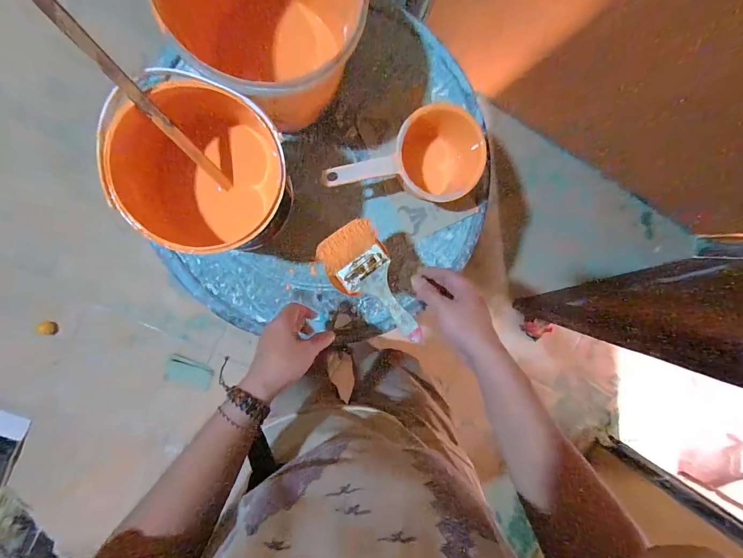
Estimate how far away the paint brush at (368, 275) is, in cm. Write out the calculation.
Opposite edges: (343, 225), (415, 341)
True size across the line of sight ≈ 17.9 cm
Apparent size = √((415 - 343)² + (341 - 225)²) = 137 px
Focal length ≈ 340 px
Distance = focal length · true size / apparent size = 340 · 17.9 / 137 = 44.4 cm
